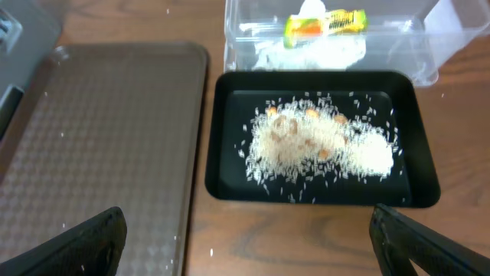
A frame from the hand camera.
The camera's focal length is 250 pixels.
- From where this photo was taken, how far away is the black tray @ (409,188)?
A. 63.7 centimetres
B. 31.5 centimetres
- B
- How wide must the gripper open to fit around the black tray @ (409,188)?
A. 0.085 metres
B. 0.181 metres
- B
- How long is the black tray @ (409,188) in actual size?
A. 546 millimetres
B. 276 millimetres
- B
